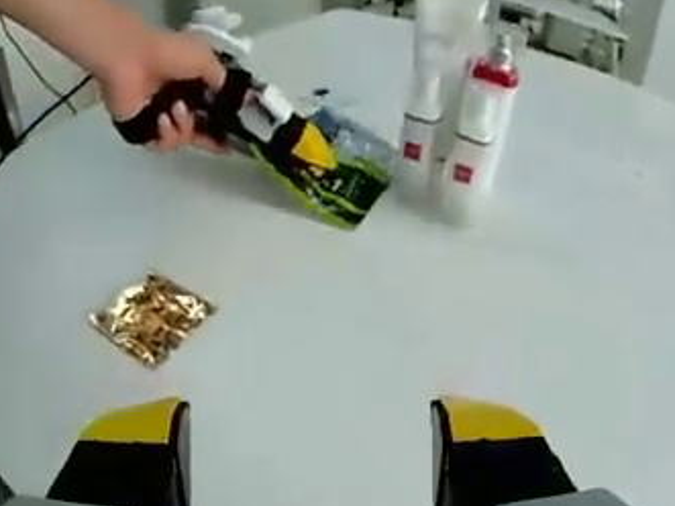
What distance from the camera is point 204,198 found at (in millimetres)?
364

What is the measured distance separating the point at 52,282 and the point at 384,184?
0.297 meters

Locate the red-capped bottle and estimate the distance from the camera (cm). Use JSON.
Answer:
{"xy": [480, 139], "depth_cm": 31.2}

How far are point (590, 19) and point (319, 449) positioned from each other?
8.607ft

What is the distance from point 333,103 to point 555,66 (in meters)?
0.600

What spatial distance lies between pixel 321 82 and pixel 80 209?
38.4cm

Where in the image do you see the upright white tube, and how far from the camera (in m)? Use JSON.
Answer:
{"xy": [431, 82], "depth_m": 0.315}

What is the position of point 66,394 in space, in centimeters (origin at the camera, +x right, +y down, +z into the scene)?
(-16.0, 8.9, 21.2)

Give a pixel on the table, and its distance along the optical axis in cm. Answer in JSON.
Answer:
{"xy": [633, 327], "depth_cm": 27.8}

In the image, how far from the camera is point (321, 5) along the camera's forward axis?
2.608 meters

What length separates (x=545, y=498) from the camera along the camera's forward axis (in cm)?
6.4

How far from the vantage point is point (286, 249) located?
0.323 meters

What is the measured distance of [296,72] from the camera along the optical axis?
61.3 centimetres

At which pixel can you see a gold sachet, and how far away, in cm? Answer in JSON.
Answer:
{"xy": [149, 319], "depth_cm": 26.3}

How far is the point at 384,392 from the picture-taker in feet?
0.784

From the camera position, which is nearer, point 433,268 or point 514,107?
point 433,268

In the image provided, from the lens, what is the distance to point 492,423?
93mm

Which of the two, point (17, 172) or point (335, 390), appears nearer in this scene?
point (335, 390)

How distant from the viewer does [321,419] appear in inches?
8.82

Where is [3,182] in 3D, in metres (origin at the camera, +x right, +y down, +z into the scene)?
(-0.363, -0.069, 0.362)

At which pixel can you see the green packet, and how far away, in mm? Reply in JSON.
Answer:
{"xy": [343, 188], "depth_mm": 372}

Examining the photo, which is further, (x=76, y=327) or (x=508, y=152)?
(x=508, y=152)
